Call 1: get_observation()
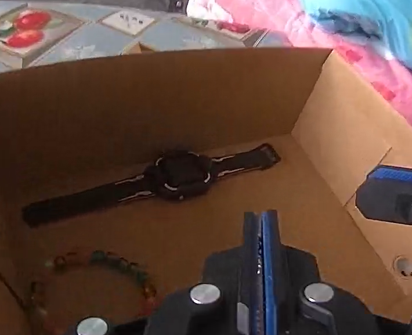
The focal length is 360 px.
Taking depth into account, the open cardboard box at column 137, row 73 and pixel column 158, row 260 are 0.134 m apart.
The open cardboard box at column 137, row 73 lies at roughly 0.237 m from the camera.
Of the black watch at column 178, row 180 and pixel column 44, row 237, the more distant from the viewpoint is the black watch at column 178, row 180.
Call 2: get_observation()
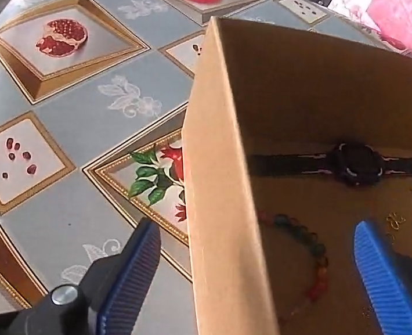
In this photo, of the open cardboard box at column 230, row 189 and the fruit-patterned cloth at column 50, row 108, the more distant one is the fruit-patterned cloth.
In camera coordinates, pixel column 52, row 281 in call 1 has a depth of 0.226 m.
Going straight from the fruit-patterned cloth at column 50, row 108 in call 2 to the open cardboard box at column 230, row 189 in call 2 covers 0.193 m.
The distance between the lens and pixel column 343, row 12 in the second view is 0.724 m.
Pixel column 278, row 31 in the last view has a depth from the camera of 0.211 m.
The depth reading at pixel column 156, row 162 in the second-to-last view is 0.300 m.
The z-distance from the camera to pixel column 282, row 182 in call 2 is 0.278 m.
